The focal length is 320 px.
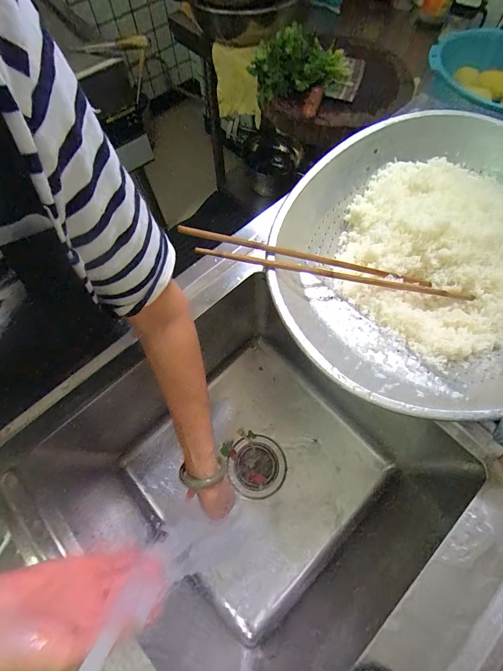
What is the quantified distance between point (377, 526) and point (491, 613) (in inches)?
9.46

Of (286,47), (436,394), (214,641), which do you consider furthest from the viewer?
(286,47)

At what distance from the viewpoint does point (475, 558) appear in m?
0.341

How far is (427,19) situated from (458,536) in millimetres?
1402

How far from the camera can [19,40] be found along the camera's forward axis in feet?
0.469

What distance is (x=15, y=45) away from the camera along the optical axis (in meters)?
0.142

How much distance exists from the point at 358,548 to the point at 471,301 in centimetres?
44.7

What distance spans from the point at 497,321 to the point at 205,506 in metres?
0.500

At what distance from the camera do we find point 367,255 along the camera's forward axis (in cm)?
49.6

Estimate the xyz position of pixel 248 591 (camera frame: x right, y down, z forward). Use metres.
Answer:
(-0.005, 0.437, 0.539)

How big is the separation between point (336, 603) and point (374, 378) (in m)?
0.391

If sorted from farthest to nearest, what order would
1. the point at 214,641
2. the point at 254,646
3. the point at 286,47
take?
the point at 286,47
the point at 254,646
the point at 214,641

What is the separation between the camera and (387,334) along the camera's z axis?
0.442m

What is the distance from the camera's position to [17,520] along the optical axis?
0.363 m

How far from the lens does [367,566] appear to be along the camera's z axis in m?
0.526

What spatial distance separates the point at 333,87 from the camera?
0.733 metres

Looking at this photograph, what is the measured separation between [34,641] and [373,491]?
0.526m

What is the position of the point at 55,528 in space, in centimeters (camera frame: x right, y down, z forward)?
(-22.1, 21.7, 35.7)

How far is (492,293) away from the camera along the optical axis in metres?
0.476

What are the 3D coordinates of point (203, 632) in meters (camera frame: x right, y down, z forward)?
(-0.067, 0.420, 0.447)

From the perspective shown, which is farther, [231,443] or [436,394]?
[231,443]

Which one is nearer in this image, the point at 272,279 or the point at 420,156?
the point at 272,279

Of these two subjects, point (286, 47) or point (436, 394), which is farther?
point (286, 47)
